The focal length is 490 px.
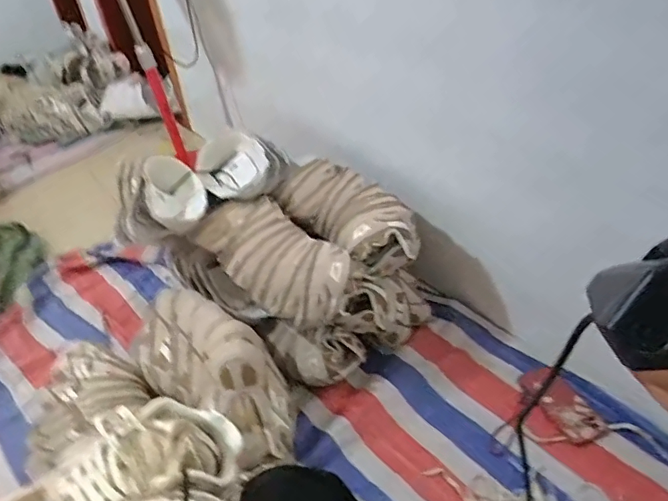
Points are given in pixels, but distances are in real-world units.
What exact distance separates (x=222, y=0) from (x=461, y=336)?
115.3 cm

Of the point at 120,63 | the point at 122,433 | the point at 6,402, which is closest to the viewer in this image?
the point at 122,433

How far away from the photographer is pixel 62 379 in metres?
0.97

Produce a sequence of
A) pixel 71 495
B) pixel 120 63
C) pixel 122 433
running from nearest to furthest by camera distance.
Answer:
pixel 71 495
pixel 122 433
pixel 120 63

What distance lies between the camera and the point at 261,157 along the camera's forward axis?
3.506 ft

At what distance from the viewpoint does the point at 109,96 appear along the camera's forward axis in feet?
6.81

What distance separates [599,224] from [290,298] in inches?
19.34

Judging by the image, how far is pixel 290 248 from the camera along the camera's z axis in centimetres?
91.2

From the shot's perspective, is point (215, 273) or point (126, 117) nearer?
point (215, 273)

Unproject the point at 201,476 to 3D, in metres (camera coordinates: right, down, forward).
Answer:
(-0.122, 0.208, 0.451)

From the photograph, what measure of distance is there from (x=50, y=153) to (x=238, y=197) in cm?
150.8

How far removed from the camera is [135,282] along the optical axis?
1.34m

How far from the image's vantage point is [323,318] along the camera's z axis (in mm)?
861

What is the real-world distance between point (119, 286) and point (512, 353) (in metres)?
1.01

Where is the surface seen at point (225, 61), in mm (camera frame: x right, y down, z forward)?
(-336, -586, 1516)

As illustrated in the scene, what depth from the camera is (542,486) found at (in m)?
0.81

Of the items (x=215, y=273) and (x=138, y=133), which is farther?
(x=138, y=133)

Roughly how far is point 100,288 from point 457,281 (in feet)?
3.03

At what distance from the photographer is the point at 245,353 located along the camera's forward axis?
846 millimetres

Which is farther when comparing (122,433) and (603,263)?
(603,263)

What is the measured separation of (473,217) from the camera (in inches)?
36.92

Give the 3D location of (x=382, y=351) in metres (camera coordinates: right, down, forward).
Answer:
(0.101, 0.212, 1.039)

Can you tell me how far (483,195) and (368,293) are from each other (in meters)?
0.27
